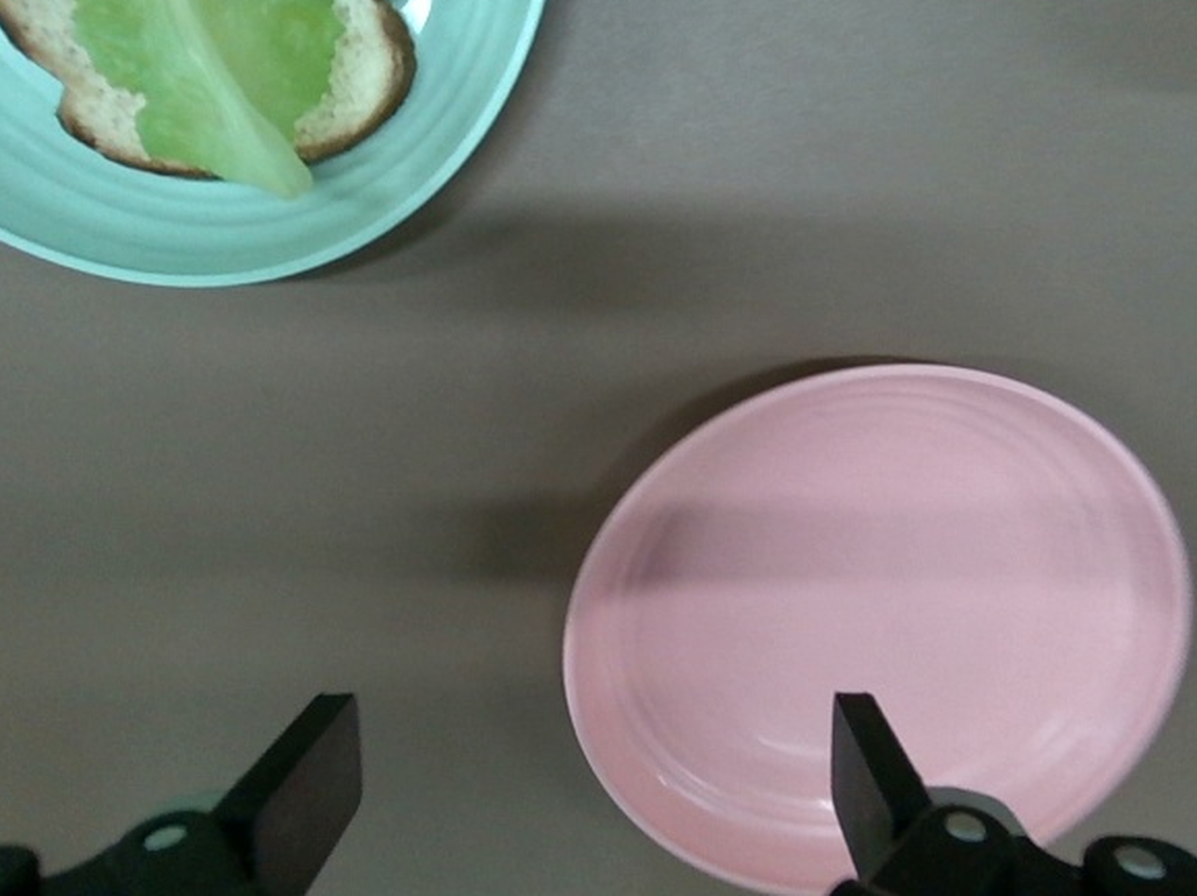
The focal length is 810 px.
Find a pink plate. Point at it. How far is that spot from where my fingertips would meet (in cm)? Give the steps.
Where the fingertips would meet: at (598, 711), depth ≈ 16.4 cm
Pink plate: at (928, 539), depth ≈ 26.6 cm
Ahead = object depth - fingertip depth = 26.6 - 16.4 = 10.2 cm
Right of the fingertips ≈ 10.3 cm
Down from the fingertips ≈ -1.9 cm
Distance = √(ahead² + right² + down²) = √(10.2² + 10.3² + (-1.9)²) = 14.6 cm
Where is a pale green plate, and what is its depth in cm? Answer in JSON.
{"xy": [92, 214], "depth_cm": 21.6}
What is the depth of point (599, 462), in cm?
25.6
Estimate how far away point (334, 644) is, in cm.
27.4
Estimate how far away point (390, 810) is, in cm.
29.6
